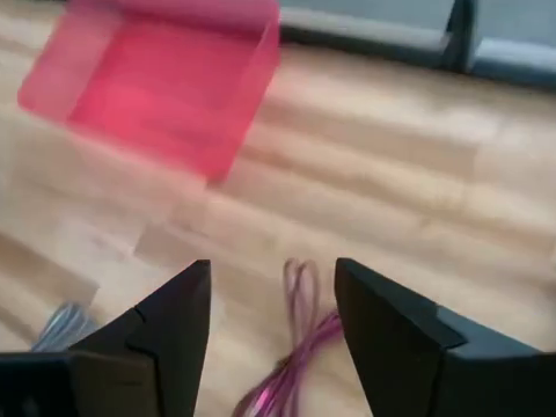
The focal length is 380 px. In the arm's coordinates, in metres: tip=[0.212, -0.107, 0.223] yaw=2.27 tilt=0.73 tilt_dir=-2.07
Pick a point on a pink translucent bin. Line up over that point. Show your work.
Pink translucent bin: pixel (151, 74)
Spot straight below the gripper: (339, 313)
Offset right in the picture ≈ -0.203 m
Offset up in the picture ≈ 0.284 m
Picture right, in the arm's axes = (cos(yaw), sin(yaw)) = (cos(2.27), sin(2.27)) = (-0.644, 0.765)
Picture up, in the arm's axes = (-sin(yaw), cos(yaw)) = (-0.765, -0.644)
Move = offset right × picture right + offset up × picture up = -0.203 × (-0.644, 0.765) + 0.284 × (-0.765, -0.644) = (-0.087, -0.338) m
New position = tip + move = (0.212, -0.107) + (-0.087, -0.338) = (0.125, -0.445) m
Distance to move = √((-0.087)² + (-0.338)²) = 0.349 m
Lined up before the move (within 0.02 m)? 0.349 ≥ 0.02, so no
